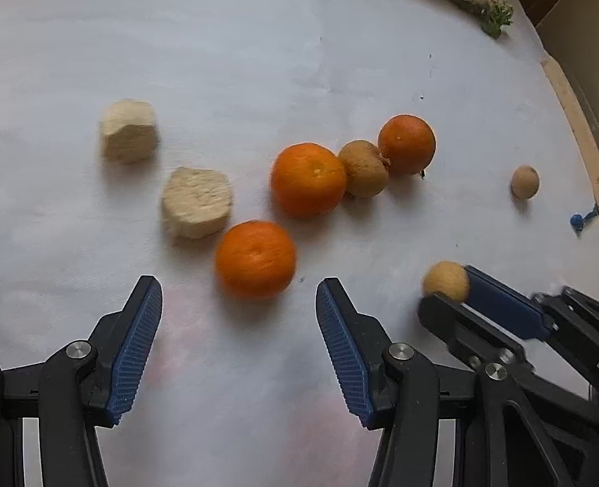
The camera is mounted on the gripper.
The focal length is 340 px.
The spot at (359,82) is at a depth of 19.7 cm.
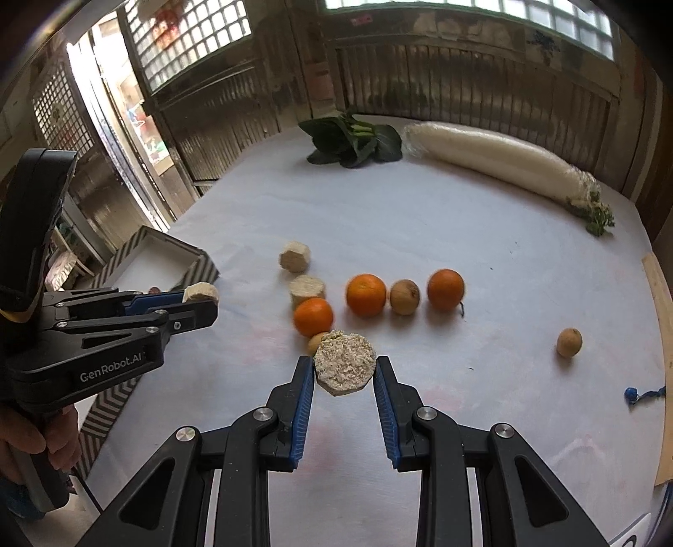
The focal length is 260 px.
The spot at (304,103) is at a depth of 51.5 cm.
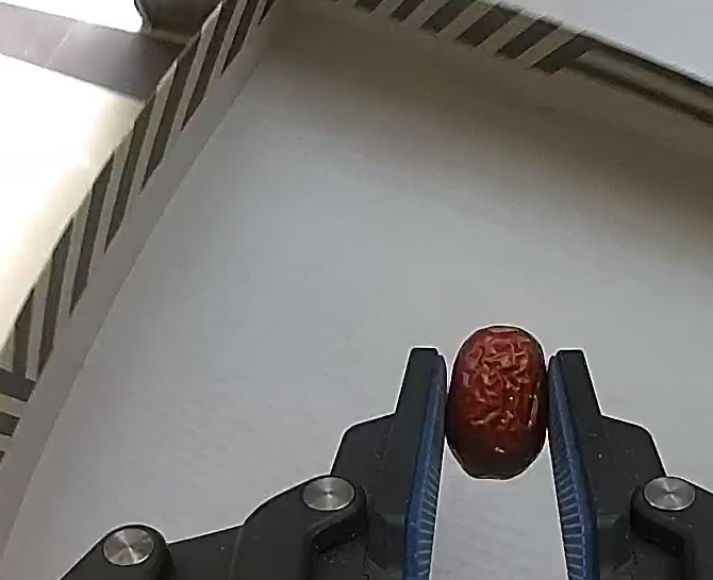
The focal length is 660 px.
The spot at (84,202) is at a depth of 15.7 cm.
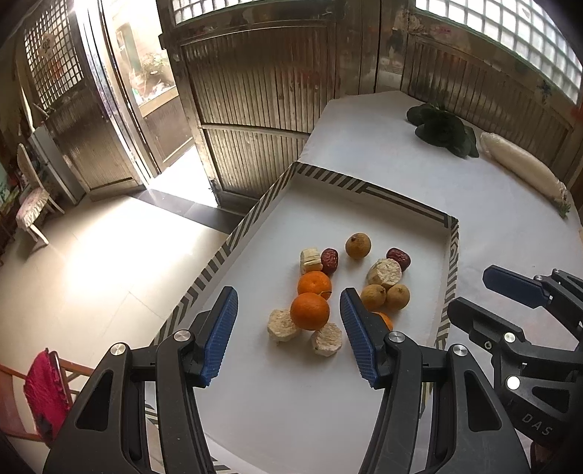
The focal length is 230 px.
The spot at (409,215) is at a depth of 25.2 cm.
